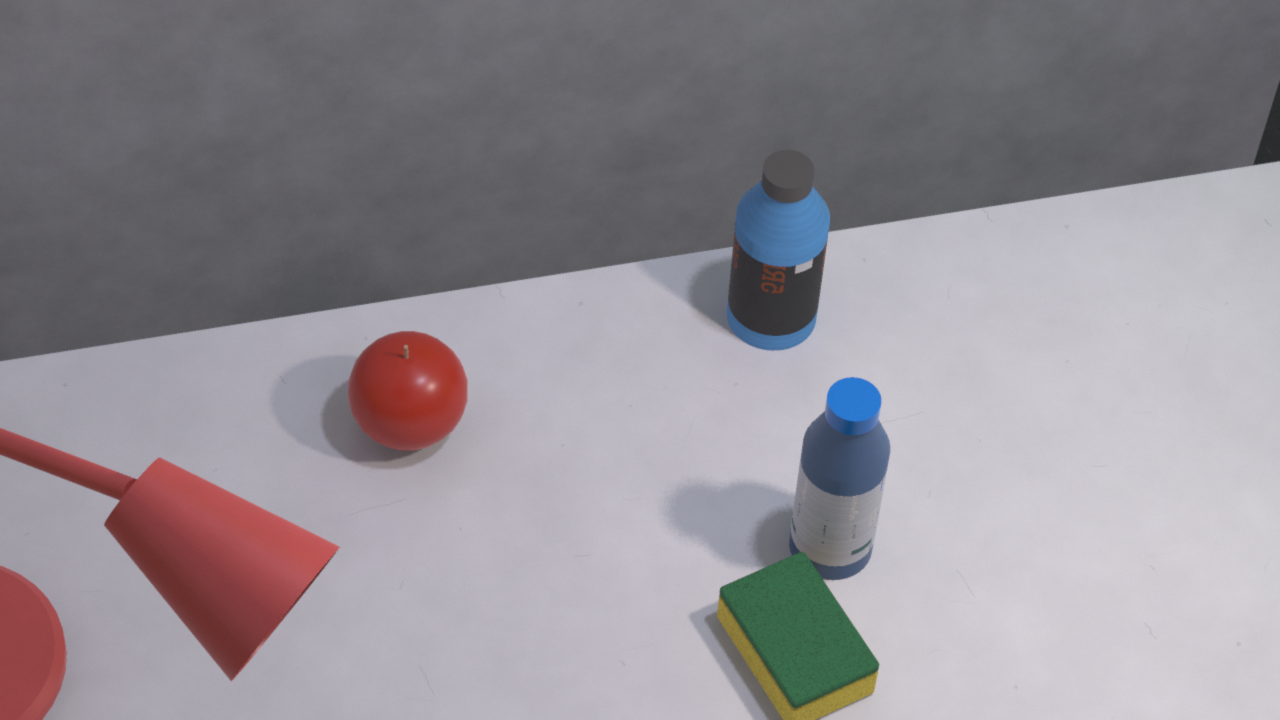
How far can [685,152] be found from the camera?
228.9cm

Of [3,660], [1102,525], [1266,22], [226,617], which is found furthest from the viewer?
[1266,22]

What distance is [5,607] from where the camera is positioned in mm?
1616

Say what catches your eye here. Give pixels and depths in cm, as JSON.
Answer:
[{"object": "sponge", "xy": [797, 639], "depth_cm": 160.7}]

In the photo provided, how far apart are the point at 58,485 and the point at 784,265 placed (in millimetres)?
447

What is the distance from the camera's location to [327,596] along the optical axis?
164.9 cm

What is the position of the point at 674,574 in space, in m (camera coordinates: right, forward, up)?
(0.020, 1.667, -0.124)

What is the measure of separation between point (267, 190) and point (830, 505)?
75.0 cm

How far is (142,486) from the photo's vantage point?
4.247 ft

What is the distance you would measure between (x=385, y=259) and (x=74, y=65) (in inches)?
13.67

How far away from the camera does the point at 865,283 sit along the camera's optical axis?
180.3cm

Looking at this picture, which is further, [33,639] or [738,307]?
[738,307]

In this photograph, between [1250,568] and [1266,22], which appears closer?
[1250,568]

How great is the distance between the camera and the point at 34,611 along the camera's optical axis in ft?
5.298

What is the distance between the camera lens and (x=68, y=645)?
1623 mm

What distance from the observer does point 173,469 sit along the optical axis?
1307 mm

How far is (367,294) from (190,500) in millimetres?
1052

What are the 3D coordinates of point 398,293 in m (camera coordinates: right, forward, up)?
(-0.197, 2.348, 0.054)
